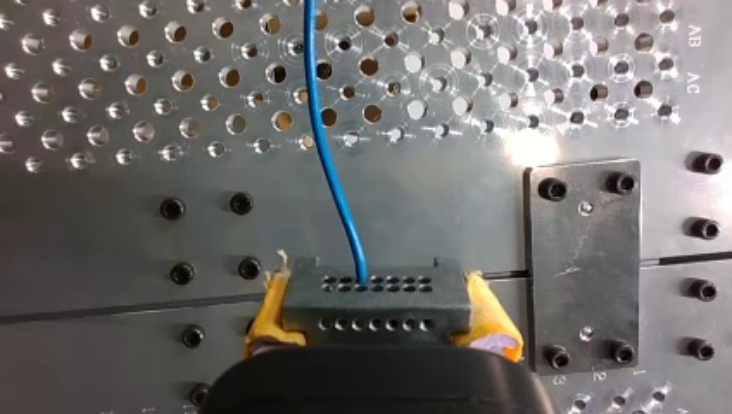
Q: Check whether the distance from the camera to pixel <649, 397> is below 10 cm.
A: nope
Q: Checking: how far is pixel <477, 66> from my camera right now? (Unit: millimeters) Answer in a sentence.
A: Along the camera's viewing axis, pixel <477, 66> is 227 mm out.
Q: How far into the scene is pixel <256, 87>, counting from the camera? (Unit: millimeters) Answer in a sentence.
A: The depth of pixel <256, 87> is 226 mm.
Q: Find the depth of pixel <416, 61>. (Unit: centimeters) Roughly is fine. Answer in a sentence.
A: In this image, the depth of pixel <416, 61> is roughly 23 cm.
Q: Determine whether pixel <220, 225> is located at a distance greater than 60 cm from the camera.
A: nope
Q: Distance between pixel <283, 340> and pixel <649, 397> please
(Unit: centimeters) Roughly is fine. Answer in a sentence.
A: The actual distance between pixel <283, 340> and pixel <649, 397> is close to 23 cm.
